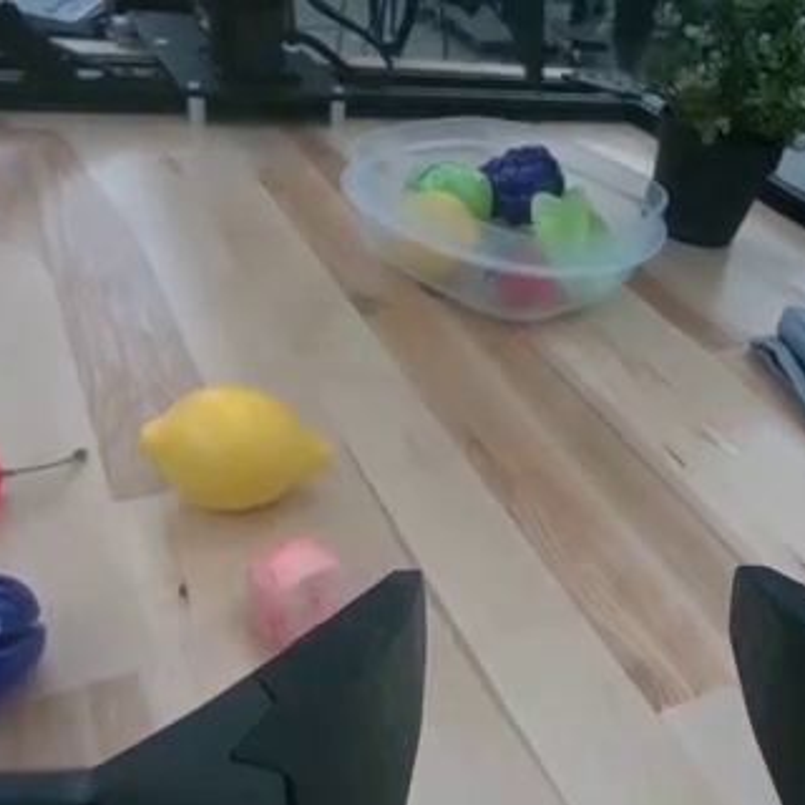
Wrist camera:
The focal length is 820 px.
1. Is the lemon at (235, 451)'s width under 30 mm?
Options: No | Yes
No
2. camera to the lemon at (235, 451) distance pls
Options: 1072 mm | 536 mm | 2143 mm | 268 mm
268 mm
